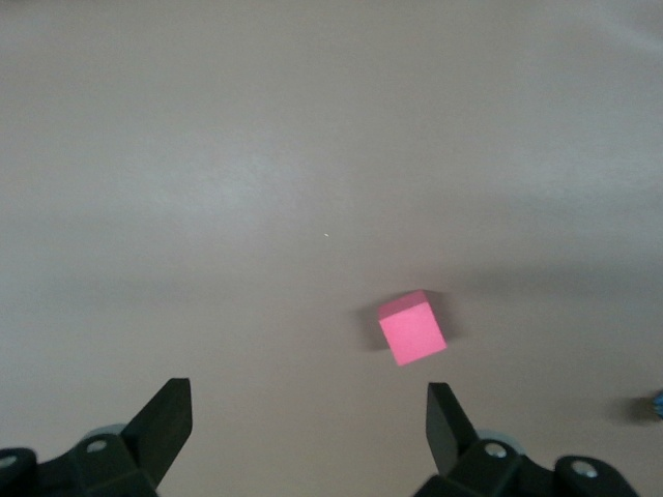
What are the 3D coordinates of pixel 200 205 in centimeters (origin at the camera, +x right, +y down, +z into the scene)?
(-17.5, -6.2, 52.3)

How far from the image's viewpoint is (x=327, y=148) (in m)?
0.496

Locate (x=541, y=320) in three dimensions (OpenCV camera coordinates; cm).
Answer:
(25.7, 8.4, 49.6)

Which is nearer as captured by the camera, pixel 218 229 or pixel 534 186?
pixel 534 186

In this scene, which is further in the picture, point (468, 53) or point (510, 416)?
point (510, 416)

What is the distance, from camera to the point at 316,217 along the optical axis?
509 mm

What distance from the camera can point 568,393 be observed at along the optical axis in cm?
50.5

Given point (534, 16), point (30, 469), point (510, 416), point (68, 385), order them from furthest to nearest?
1. point (68, 385)
2. point (510, 416)
3. point (534, 16)
4. point (30, 469)

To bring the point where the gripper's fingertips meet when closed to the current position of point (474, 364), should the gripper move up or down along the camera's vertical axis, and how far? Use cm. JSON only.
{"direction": "down", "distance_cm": 8.2}

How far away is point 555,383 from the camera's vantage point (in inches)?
19.88

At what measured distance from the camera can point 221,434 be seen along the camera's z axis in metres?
0.567

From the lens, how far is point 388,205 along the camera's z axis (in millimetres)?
497

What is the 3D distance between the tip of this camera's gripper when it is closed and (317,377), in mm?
389

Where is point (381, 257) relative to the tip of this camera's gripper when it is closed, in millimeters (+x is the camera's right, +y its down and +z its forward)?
(69, -57, 343)

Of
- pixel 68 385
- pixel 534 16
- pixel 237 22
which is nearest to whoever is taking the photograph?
pixel 534 16

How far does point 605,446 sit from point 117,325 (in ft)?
2.196

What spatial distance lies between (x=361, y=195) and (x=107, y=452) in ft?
1.395

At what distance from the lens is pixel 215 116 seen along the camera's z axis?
50.5cm

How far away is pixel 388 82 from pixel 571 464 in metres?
0.457

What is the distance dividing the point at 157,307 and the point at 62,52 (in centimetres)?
35.3

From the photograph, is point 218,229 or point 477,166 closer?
point 477,166

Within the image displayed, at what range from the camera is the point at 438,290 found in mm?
505

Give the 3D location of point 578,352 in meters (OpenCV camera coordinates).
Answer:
(0.304, 0.124, 0.497)

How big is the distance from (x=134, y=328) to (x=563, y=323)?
0.568 metres

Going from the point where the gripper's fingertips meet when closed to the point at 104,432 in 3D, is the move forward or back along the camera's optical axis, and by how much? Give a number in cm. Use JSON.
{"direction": "back", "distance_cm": 5.3}

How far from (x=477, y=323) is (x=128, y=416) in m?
0.507

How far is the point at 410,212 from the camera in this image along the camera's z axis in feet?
1.625
